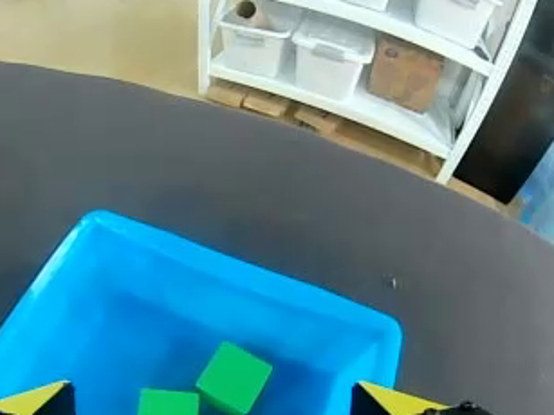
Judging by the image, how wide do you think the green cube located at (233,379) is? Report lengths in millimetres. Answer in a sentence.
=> The width of the green cube located at (233,379) is 29 mm.
